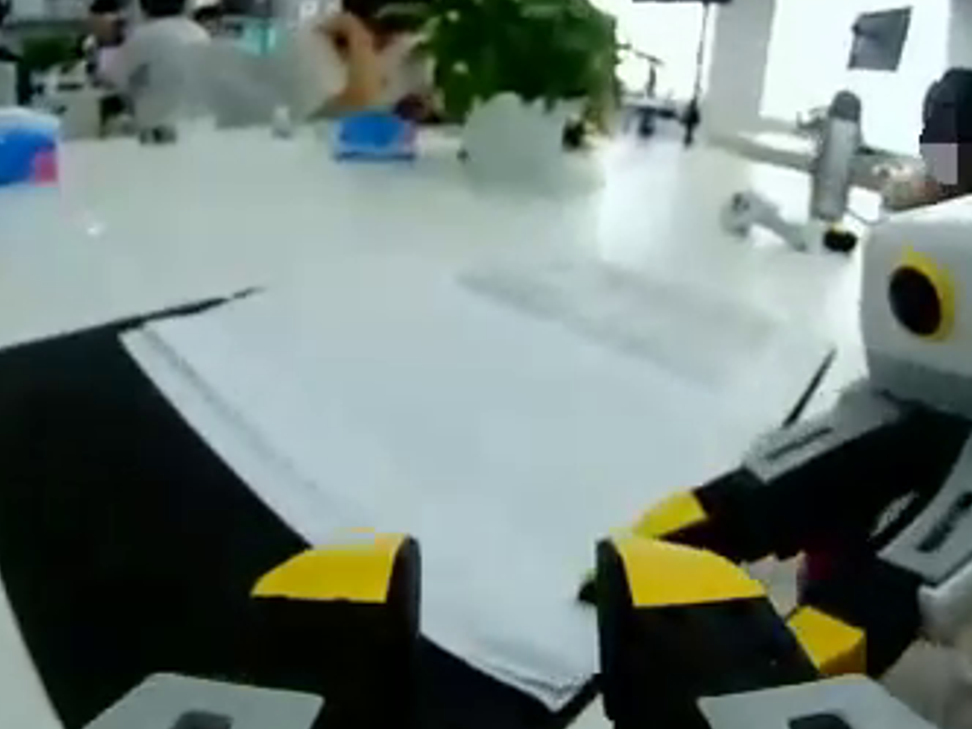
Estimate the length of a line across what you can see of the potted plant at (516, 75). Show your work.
Actual size ≈ 25.3 cm
Opposite edges: (441, 94), (620, 51)
Size in pixels = sqrt((620 - 441)^2 + (94 - 51)^2) = 184 px
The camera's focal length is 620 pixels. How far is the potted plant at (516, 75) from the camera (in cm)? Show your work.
Depth = focal length * actual size / size in pixels = 620 * 25.3 / 184 = 85.2 cm
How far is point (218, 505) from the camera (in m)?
0.201
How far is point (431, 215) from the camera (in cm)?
65.1
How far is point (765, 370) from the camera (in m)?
0.349
